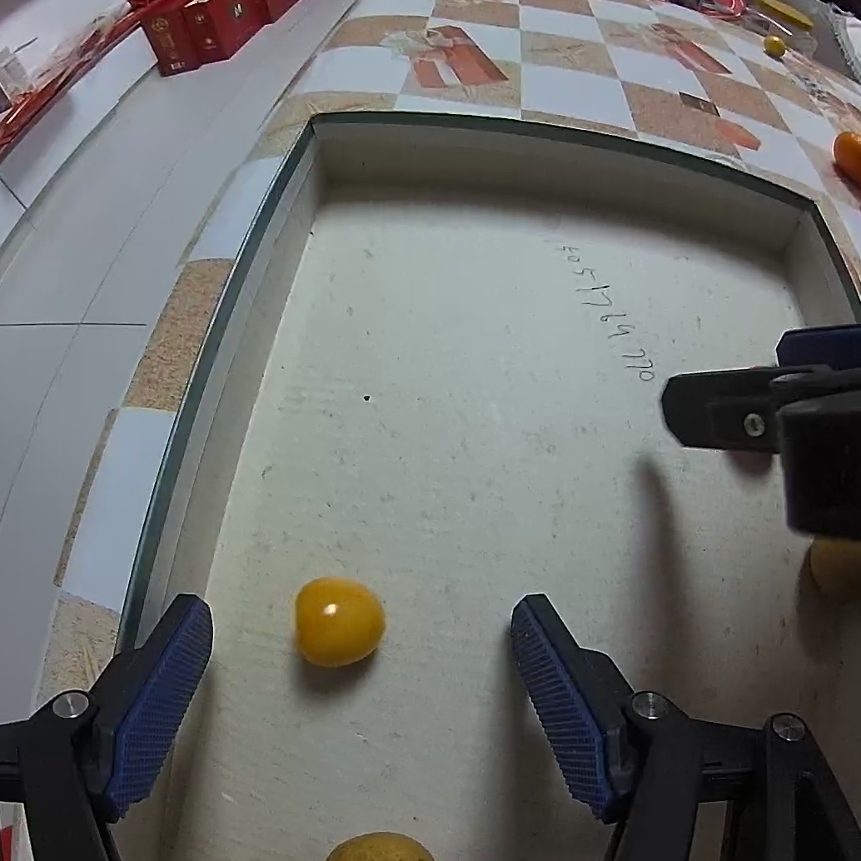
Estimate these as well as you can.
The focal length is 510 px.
The span of the yellow cherry tomato @ (339, 617) from edge to edge is 2.1 centimetres.
The z-distance from the camera to the yellow cherry tomato @ (339, 617) is 11.4 centimetres.
